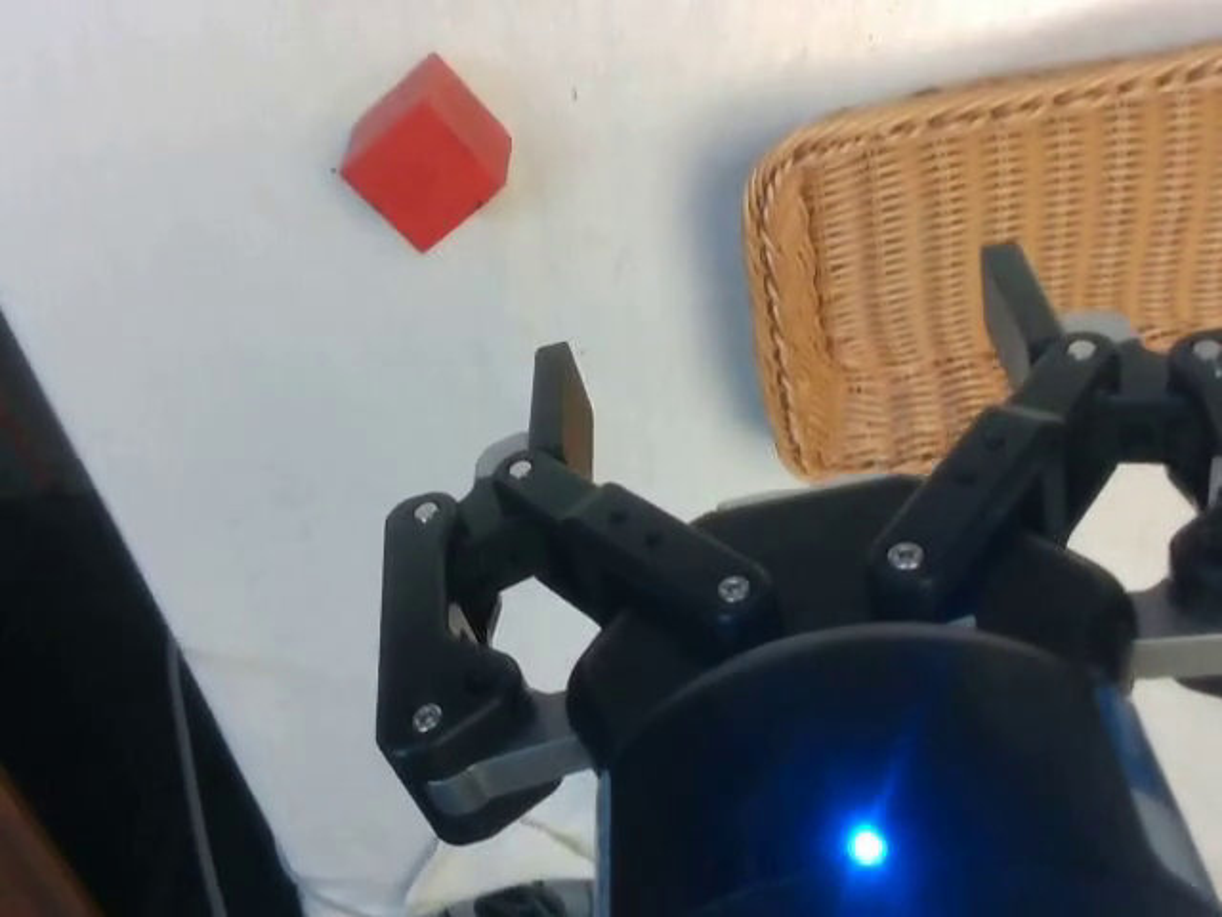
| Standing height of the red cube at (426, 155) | 51 millimeters |
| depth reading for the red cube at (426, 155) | 468 millimeters |
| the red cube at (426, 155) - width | 65 millimeters |
